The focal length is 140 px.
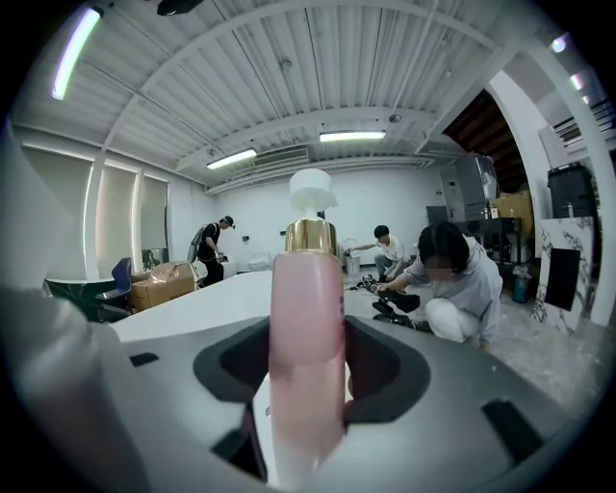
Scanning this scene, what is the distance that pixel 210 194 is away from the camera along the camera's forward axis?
3.84 metres

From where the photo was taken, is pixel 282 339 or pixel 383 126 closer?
pixel 282 339

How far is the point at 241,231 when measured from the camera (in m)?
4.02

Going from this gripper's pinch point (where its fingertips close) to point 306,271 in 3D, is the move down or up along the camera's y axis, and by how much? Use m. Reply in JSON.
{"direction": "up", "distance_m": 0.040}

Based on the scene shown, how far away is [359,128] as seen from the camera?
2343mm

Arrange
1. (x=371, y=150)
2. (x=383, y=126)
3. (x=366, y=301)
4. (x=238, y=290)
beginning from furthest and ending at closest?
(x=371, y=150) → (x=383, y=126) → (x=366, y=301) → (x=238, y=290)

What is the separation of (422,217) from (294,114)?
3741 mm

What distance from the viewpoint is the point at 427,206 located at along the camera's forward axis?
3.10 m

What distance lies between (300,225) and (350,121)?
3.19 m

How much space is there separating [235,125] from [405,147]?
12.529ft

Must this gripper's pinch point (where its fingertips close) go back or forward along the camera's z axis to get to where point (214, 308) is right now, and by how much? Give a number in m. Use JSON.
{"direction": "forward", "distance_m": 0.619}

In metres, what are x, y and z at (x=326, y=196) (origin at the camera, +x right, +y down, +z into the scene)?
(0.010, -0.037, 0.103)

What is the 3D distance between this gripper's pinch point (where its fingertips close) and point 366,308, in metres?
1.65

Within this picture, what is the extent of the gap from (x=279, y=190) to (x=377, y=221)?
8.932 ft

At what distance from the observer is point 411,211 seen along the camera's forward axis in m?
3.29

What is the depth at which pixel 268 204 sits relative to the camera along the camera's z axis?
385.3cm

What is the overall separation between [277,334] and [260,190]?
14.398ft

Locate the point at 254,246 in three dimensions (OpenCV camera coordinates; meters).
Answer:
(-1.662, -0.037, 3.992)

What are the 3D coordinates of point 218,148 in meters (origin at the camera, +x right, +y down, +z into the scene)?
(-1.856, -1.935, 2.229)

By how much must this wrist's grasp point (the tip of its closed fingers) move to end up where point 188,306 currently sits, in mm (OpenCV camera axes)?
(-621, 247, 463)

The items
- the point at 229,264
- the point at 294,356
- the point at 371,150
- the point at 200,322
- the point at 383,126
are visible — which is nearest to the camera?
the point at 294,356

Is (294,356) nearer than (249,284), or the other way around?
(294,356)

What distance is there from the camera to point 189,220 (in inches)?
125.34

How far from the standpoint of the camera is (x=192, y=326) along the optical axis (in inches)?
21.46

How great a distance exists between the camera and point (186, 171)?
2.71m

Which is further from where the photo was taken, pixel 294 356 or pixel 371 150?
pixel 371 150

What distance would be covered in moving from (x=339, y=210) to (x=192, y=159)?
363.2 centimetres
